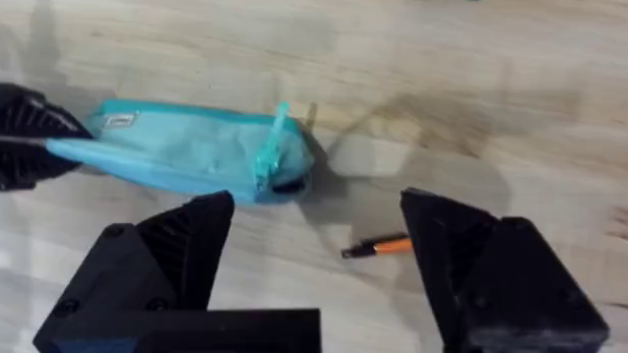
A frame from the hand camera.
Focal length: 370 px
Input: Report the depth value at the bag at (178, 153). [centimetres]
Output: 30 cm.
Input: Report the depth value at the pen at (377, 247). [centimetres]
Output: 35 cm.
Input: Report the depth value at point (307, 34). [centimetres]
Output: 35 cm.
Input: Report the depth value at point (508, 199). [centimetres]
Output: 34 cm.
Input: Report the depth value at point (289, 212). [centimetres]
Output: 37 cm.
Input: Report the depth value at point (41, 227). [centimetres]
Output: 43 cm.
